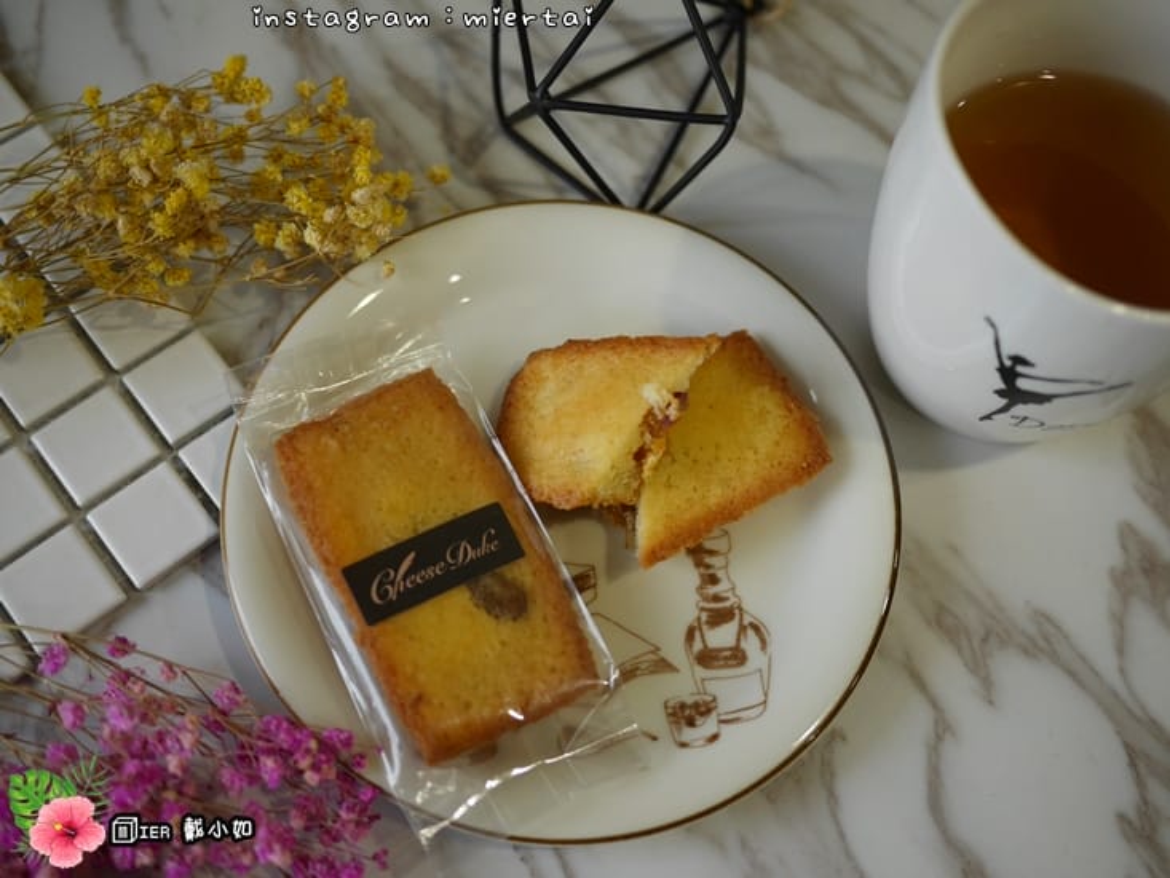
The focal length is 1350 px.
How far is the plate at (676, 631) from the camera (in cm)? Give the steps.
Endpoints: (220, 513), (902, 518)
Physical size ~ 16.6 cm
Apparent size = sqrt((902 - 220)**2 + (518 - 513)**2) = 682 px
Depth = focal length * physical size / apparent size = 1350 * 16.6 / 682 = 32.9 cm
